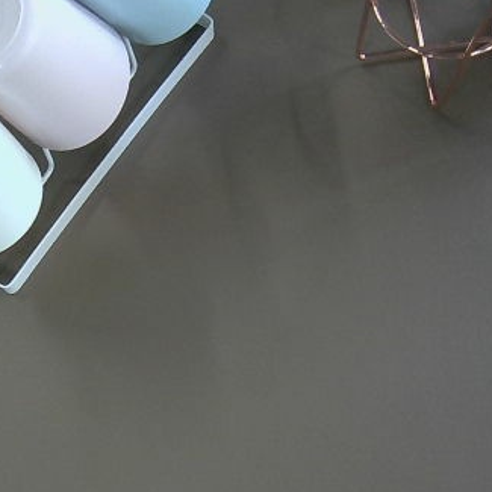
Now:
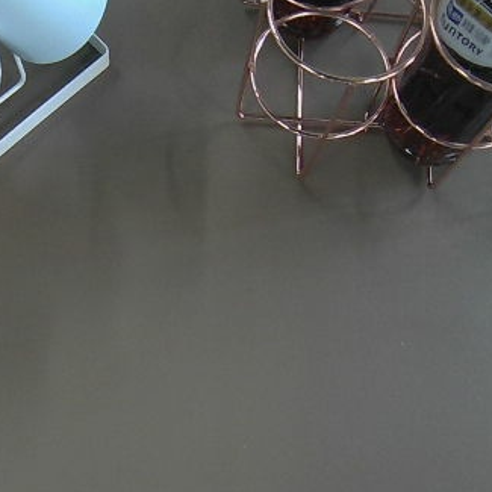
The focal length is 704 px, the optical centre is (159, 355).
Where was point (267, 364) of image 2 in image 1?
[439, 305]
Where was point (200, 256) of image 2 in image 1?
[346, 208]
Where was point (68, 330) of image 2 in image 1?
[227, 308]
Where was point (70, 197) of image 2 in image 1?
[202, 175]
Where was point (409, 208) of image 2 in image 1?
out of view
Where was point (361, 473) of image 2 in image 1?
out of view
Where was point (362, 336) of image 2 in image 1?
out of view
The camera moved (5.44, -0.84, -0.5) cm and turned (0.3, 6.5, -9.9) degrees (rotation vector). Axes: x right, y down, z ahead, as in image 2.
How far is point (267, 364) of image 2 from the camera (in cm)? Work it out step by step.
Match in image 1: (439, 305)
Lens distortion: small
Corrected for the turn = (439, 305) rotated by (-0.3, -6.5, 9.9) degrees = (354, 351)
Shift in x = 354 − 267 = 87 px
Pixels from centre = 354 − 159 = 195 px
Depth = (focal length × move right − pixels from centre × move ahead) / shift = (704 × 5.44 − 195 × (-0.5)) / 87 = (3829.76 − (-97.5)) / 87 = 3927.26 / 87 = 45.1 cm
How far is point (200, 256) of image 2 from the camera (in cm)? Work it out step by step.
Match in image 1: (346, 208)
Lens distortion: small
Corrected for the turn = (346, 208) rotated by (-0.3, -6.5, 9.9) degrees = (284, 242)
Shift in x = 284 − 200 = 84 px
Pixels from centre = 284 − 159 = 125 px
Depth = (focal length × move right − pixels from centre × move ahead) / shift = (704 × 5.44 − 125 × (-0.5)) / 84 = (3829.76 − (-62.5)) / 84 = 3892.26 / 84 = 46.3 cm
